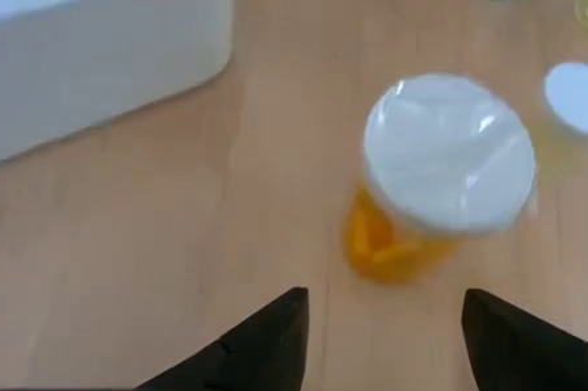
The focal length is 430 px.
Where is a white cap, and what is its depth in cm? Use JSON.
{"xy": [449, 152], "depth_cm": 10.6}
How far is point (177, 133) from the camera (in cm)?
17.1
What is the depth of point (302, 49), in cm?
19.6
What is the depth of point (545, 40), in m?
0.222
